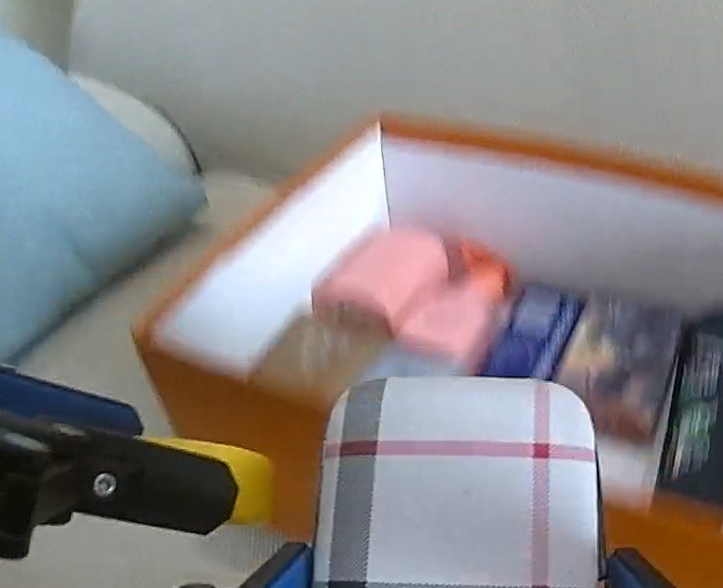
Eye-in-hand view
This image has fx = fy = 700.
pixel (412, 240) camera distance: 49.3 cm
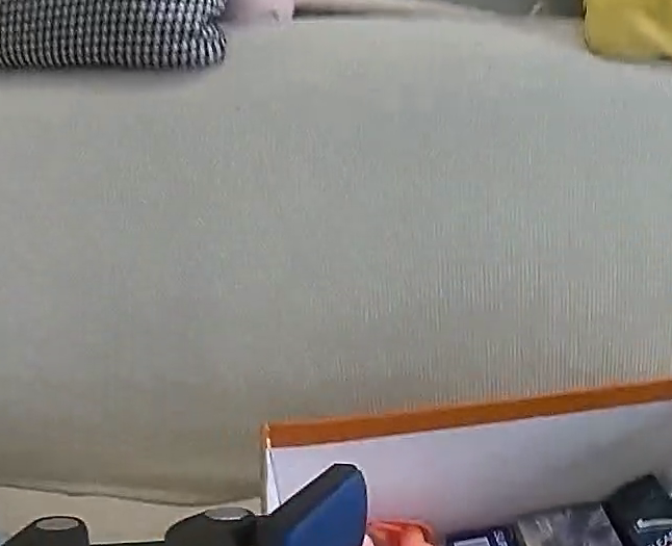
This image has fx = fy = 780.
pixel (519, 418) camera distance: 40.9 cm
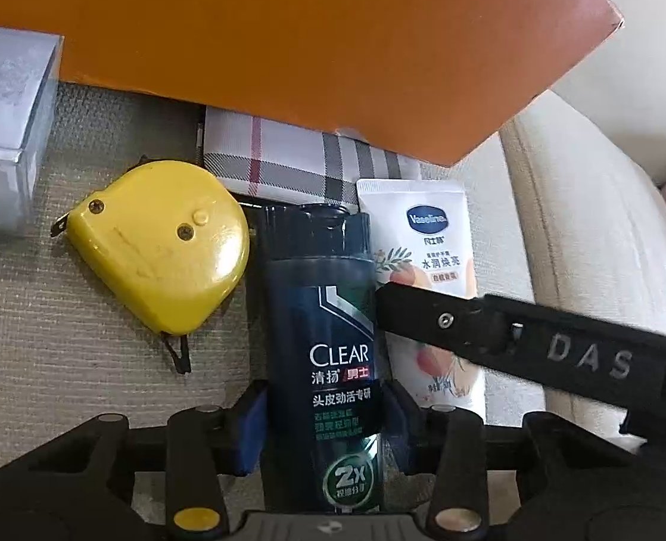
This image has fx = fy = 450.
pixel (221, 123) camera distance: 15.9 cm
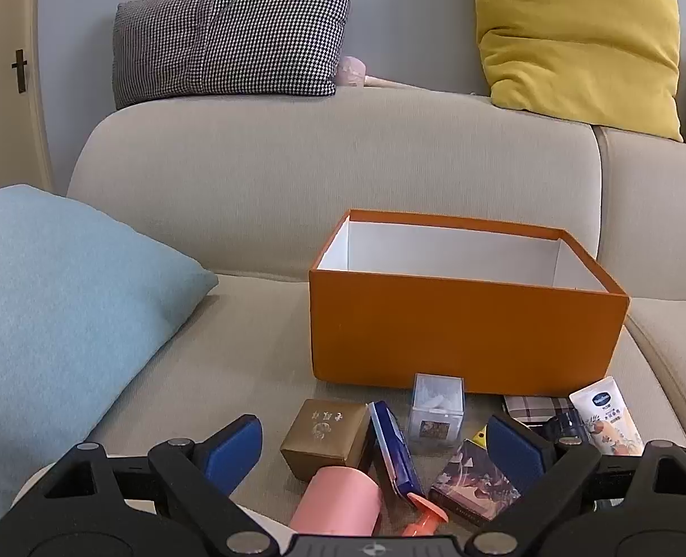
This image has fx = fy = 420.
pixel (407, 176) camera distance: 62.6 cm
